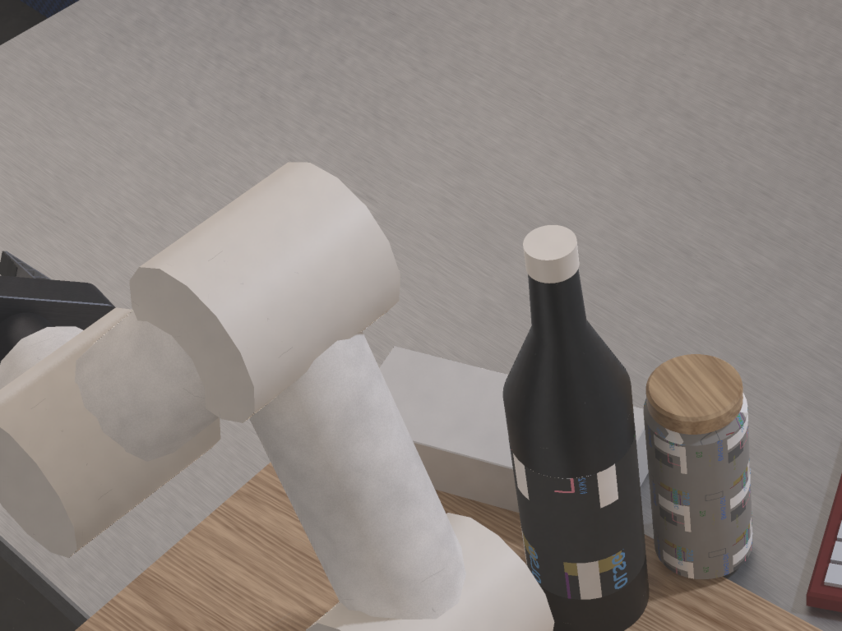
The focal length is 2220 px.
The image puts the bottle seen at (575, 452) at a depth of 129 centimetres.
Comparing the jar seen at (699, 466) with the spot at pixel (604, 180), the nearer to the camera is the jar seen at (699, 466).
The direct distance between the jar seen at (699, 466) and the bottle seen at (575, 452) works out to 10 centimetres.
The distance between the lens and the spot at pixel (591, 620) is 139 centimetres.
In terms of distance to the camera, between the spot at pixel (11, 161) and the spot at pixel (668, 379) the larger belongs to the spot at pixel (11, 161).
